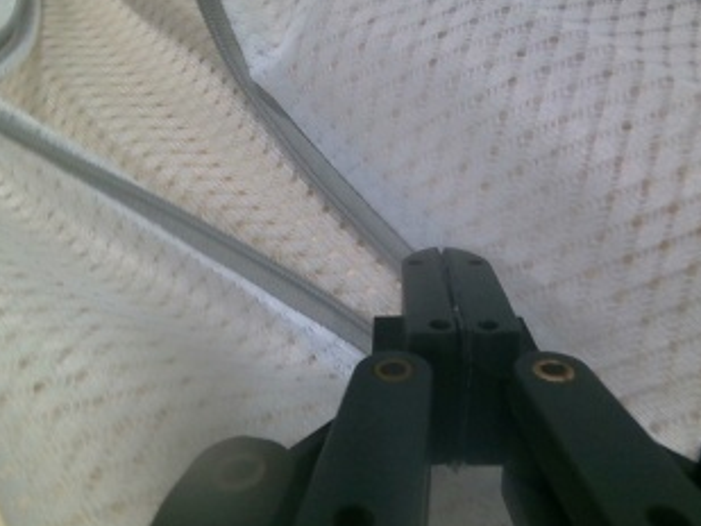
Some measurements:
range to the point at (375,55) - 15.2 centimetres.
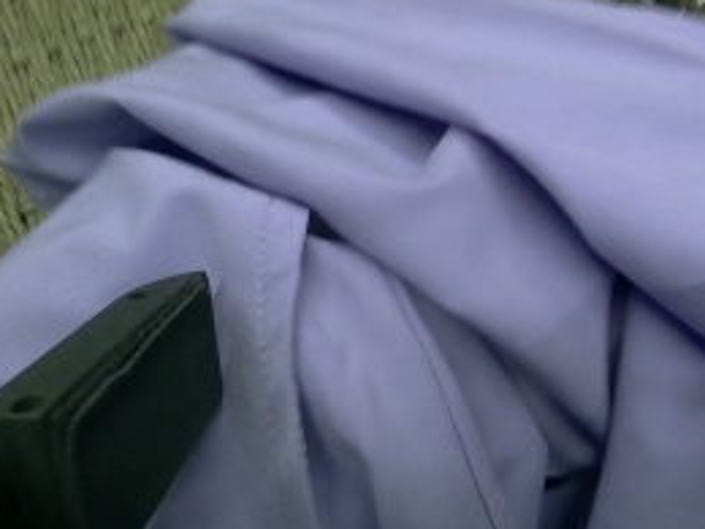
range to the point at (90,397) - 6.5 centimetres.
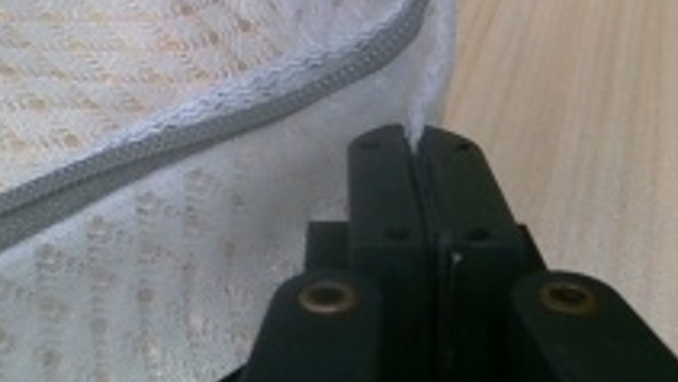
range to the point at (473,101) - 12.7 centimetres.
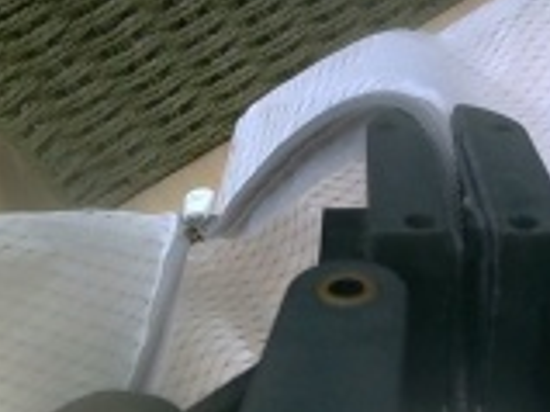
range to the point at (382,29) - 34.5 centimetres.
